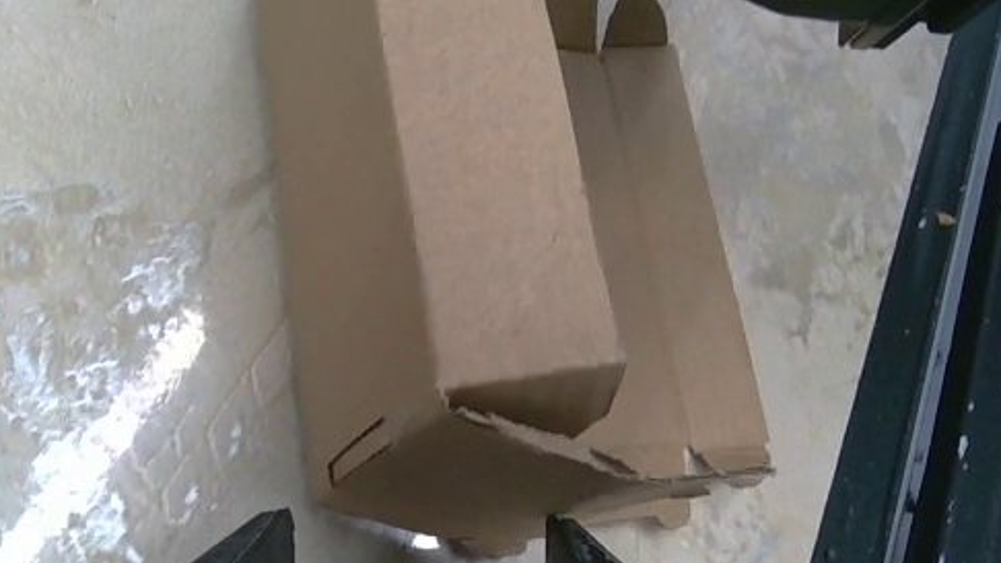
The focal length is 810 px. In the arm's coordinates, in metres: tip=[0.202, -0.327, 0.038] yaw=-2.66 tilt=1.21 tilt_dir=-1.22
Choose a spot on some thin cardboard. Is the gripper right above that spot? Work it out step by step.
Thin cardboard: pixel (511, 287)
Where the gripper would land: (417, 535)
Gap right in the picture ≈ -0.010 m (measured parallel to the ground, though from here the point appears right of the landing spot)
Gap up in the picture ≈ 0.019 m
Picture right, in the arm's axes = (cos(yaw), sin(yaw)) = (cos(-2.66), sin(-2.66)) = (-0.886, -0.463)
Picture up, in the arm's axes = (-sin(yaw), cos(yaw)) = (0.463, -0.886)
Move = gap right × picture right + gap up × picture up = -0.010 × (-0.886, -0.463) + 0.019 × (0.463, -0.886) = (0.018, -0.012) m
Goal = tip + move = (0.202, -0.327) + (0.018, -0.012) = (0.220, -0.339) m
Length of the move = √(0.018² + (-0.012)²) = 0.022 m
Lined up (within 0.02 m)? 0.022 ≥ 0.02, so no
